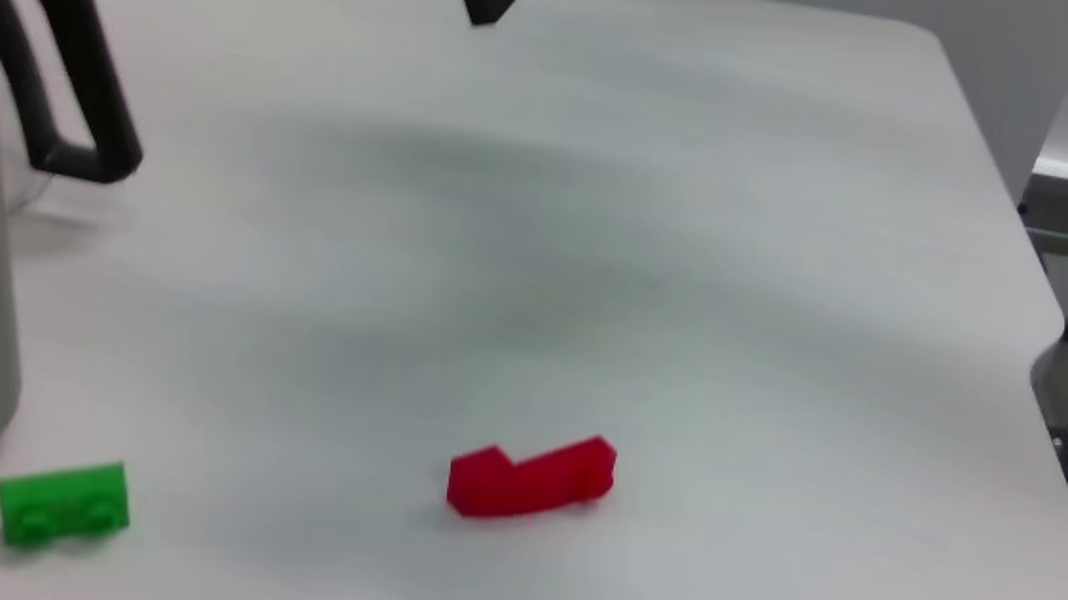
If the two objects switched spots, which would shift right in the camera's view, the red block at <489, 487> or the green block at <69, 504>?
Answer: the green block
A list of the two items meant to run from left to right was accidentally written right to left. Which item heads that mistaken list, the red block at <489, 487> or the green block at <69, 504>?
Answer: the red block
